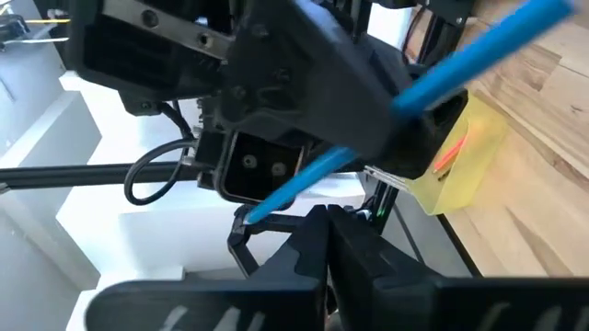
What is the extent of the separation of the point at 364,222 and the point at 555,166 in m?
0.531

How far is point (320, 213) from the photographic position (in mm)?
95

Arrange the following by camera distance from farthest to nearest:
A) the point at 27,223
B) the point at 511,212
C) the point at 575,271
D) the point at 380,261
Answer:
the point at 27,223
the point at 511,212
the point at 575,271
the point at 380,261

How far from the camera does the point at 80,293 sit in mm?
3255

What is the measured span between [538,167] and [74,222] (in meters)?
3.532

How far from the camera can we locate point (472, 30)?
46.4cm

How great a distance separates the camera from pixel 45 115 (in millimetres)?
3034

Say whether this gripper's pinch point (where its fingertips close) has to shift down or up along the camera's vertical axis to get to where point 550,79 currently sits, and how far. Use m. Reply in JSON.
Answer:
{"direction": "up", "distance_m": 0.120}

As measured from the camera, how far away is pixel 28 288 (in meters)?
2.587

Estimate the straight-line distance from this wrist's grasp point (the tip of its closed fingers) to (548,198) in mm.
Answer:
381

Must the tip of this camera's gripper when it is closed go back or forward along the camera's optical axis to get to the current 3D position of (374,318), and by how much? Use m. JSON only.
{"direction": "back", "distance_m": 0.052}

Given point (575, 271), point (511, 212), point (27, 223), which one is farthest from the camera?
point (27, 223)

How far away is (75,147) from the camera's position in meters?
3.243

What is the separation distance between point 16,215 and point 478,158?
3.341 metres

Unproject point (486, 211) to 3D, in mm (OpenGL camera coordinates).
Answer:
(287, -71, -458)

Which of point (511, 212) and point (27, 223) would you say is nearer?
point (511, 212)

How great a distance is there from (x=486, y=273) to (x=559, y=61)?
0.314 m

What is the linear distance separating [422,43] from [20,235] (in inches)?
132.30

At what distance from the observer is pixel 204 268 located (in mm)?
3613

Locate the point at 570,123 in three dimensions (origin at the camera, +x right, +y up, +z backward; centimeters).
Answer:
(30.0, 4.7, -32.9)

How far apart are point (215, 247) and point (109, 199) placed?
1206 millimetres

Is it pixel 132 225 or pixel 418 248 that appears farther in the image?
pixel 132 225

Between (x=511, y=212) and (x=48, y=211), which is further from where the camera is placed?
(x=48, y=211)

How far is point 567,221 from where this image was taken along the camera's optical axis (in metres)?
0.337

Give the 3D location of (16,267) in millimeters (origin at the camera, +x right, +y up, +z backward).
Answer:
(-2367, -843, -2463)

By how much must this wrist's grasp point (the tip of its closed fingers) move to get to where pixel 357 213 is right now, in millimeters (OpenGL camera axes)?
(151, -118, -738)

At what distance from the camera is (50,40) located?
313.5cm
